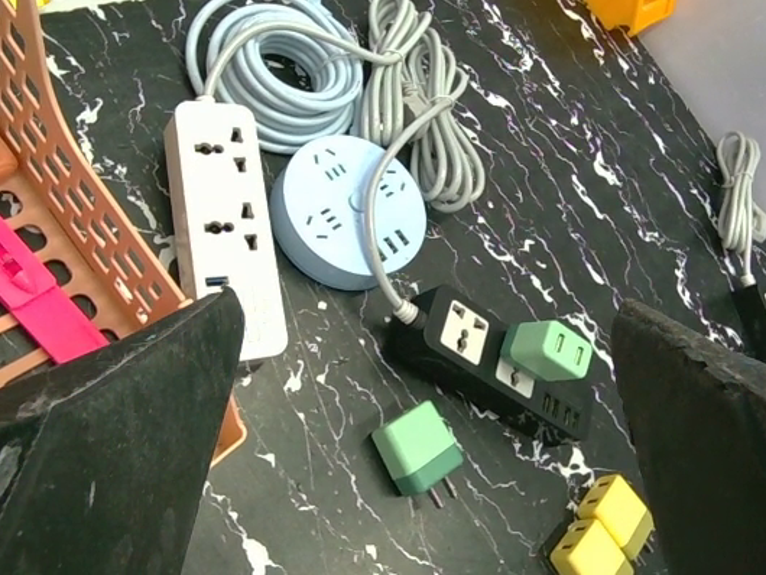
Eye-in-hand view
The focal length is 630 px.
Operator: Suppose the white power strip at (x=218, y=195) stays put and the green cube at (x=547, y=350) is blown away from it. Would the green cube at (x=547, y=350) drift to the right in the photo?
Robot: Yes
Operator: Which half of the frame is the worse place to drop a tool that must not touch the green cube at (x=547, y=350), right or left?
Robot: Right
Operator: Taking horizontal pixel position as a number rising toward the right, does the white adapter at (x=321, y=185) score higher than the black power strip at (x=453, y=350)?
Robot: No
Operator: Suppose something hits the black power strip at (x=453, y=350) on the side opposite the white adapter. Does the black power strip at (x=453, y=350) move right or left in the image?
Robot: Left
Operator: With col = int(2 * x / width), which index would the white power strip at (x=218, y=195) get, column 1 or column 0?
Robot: Column 0
